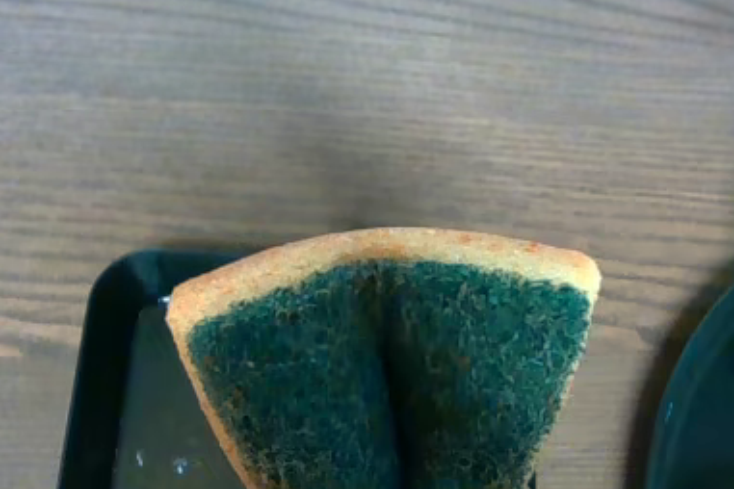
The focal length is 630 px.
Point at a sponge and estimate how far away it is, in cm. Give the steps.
Location: (382, 343)
Edge pixels: (249, 486), (520, 240)
Apparent size = √((520 - 249)² + (486 - 240)²) = 366 px
True size ≈ 4.5 cm
Depth = focal length · true size / apparent size = 630 · 4.5 / 366 = 7.7 cm
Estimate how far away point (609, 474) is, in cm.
30.1
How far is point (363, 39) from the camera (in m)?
0.355
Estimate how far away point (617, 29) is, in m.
0.378
